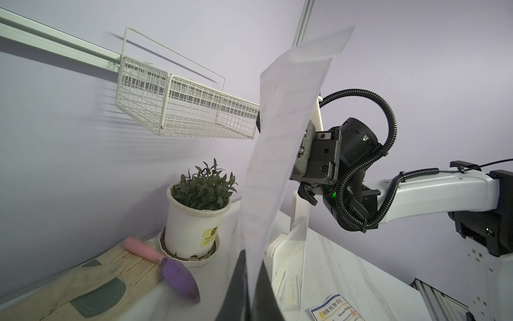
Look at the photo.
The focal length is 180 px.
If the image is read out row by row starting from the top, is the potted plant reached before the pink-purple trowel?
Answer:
yes
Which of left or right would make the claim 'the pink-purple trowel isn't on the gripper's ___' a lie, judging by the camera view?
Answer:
left
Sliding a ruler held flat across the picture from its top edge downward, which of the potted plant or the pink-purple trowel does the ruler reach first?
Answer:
the potted plant
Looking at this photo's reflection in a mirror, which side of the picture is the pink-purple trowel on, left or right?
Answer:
right
